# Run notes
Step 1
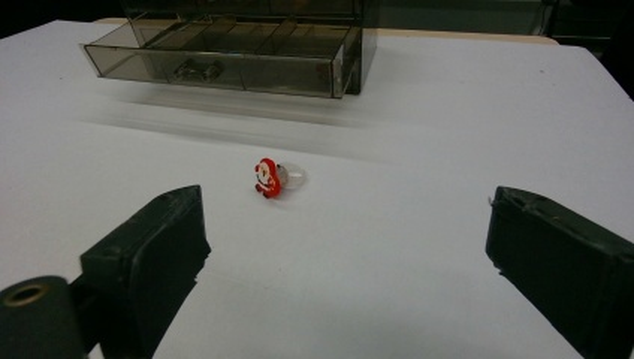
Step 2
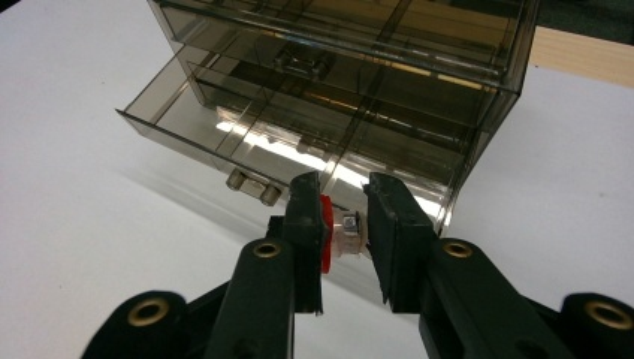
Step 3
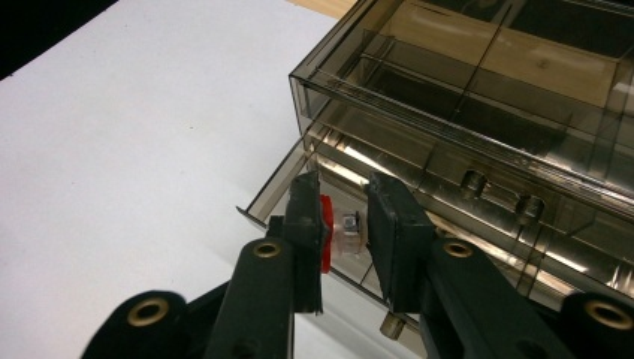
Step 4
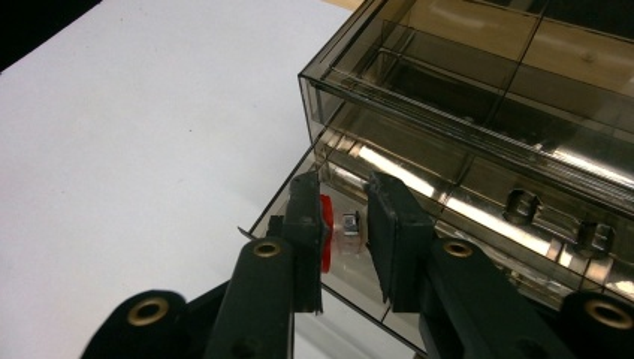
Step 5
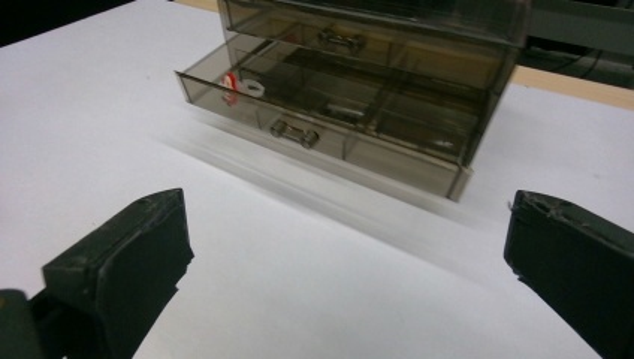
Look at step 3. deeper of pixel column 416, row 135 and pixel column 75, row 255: pixel column 75, row 255
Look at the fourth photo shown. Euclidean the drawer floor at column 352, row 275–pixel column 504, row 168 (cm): 11.4
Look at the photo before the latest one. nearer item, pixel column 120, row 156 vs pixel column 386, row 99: pixel column 386, row 99
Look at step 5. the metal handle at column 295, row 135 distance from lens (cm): 22.3
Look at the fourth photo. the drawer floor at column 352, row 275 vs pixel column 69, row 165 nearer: drawer floor at column 352, row 275
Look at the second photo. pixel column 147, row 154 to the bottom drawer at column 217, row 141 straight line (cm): 6.1
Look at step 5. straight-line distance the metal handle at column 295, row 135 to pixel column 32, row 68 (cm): 37.5
